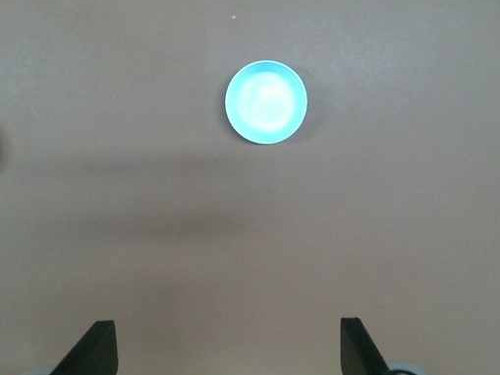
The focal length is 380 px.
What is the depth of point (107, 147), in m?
0.625
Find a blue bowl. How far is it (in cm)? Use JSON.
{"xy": [266, 102], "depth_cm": 59.2}
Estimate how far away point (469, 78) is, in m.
0.574
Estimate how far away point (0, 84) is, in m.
0.610
